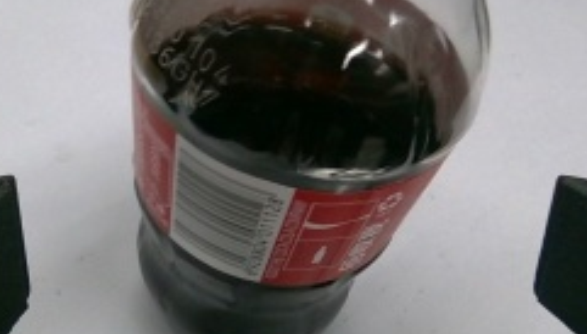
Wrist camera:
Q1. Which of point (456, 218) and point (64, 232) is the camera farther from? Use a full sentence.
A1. Of point (456, 218) and point (64, 232), the one with the larger depth is point (456, 218).

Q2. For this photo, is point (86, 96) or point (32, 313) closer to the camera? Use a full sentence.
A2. In the depth comparison of point (86, 96) and point (32, 313), the closer one is point (32, 313).

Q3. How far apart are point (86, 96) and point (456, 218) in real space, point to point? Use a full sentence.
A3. Taking depth into account, point (86, 96) and point (456, 218) are 6.0 in apart.

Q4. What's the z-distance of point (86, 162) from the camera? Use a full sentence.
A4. The distance between the lens and point (86, 162) is 7.4 in.

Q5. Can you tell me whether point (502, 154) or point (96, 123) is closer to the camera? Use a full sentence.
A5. In the depth comparison of point (502, 154) and point (96, 123), the closer one is point (96, 123).

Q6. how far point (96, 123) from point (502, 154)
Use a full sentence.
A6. Measured point to point, point (96, 123) and point (502, 154) are 6.6 in apart.

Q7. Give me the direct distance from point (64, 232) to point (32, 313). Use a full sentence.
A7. As the crow flies, point (64, 232) to point (32, 313) is 1.1 in.

